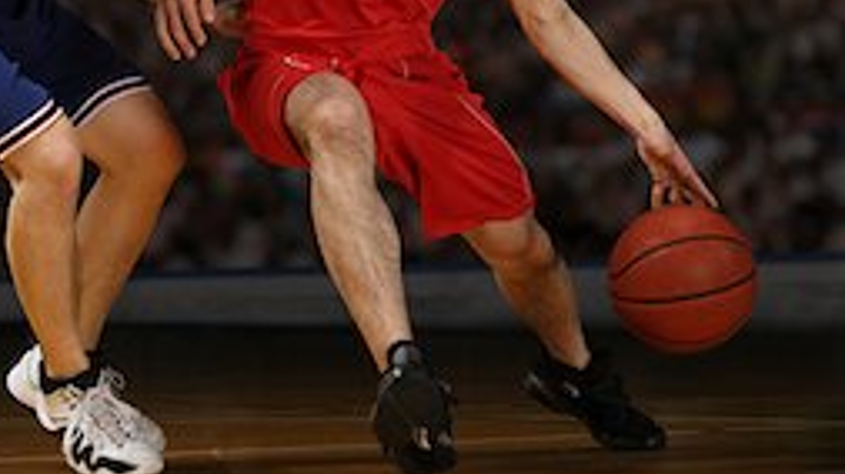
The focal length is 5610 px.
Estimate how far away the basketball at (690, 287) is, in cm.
1028.9
